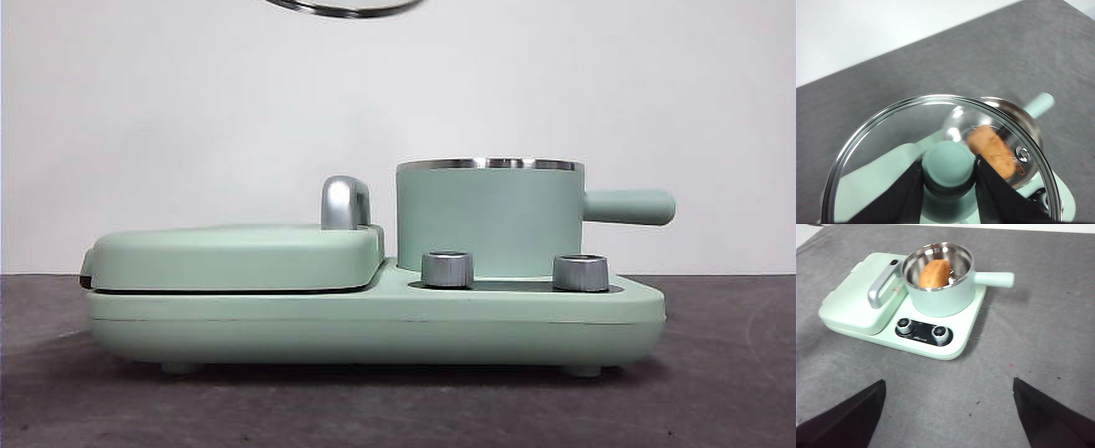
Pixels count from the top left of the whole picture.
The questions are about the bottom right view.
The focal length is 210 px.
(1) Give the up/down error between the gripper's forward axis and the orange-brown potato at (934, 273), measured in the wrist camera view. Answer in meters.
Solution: Up 0.034 m.
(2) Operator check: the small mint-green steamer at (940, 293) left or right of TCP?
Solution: Left.
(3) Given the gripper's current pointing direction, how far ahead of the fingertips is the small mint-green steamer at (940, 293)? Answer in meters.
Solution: Roughly 0.309 m.
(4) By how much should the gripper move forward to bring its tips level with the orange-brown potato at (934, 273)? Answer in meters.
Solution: Roughly 0.346 m.
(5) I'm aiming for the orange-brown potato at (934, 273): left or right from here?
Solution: Left.
